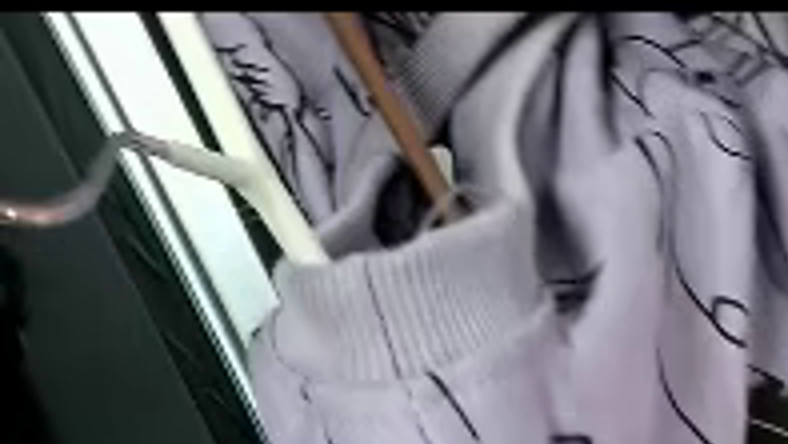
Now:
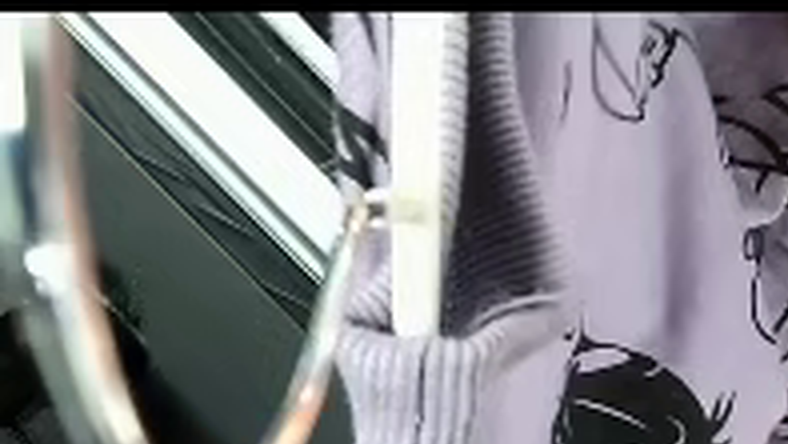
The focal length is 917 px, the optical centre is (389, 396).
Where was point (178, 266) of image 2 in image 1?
[83, 281]
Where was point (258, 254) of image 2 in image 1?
[166, 299]
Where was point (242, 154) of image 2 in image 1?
[184, 204]
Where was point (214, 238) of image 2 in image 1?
[128, 269]
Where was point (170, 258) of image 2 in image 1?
[78, 270]
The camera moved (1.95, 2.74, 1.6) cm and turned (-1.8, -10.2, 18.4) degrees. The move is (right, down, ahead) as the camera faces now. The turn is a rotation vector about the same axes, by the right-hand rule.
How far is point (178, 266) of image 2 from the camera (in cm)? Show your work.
Same point in image 1: (83, 281)
Lens distortion: small
Corrected for the turn = (83, 281) rotated by (1.8, 10.2, -18.4) degrees = (229, 331)
Disparity in y = 331 − 266 = 65 px
Pixels from centre = 331 − 396 = -65 px
Depth = (focal length × move down − pixels from centre × move ahead) ÷ disparity = (917 × 2.74 − (-65) × 1.6) ÷ 65 = (2512.58 − (-104)) ÷ 65 = 2616.58 ÷ 65 = 40.3 cm
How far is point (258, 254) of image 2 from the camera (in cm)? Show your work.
Same point in image 1: (166, 299)
Lens distortion: small
Corrected for the turn = (166, 299) rotated by (1.8, 10.2, -18.4) degrees = (307, 321)
Disparity in y = 321 − 254 = 67 px
Pixels from centre = 321 − 396 = -75 px
Depth = (focal length × move down − pixels from centre × move ahead) ÷ disparity = (917 × 2.74 − (-75) × 1.6) ÷ 67 = (2512.58 − (-120)) ÷ 67 = 2632.58 ÷ 67 = 39.3 cm
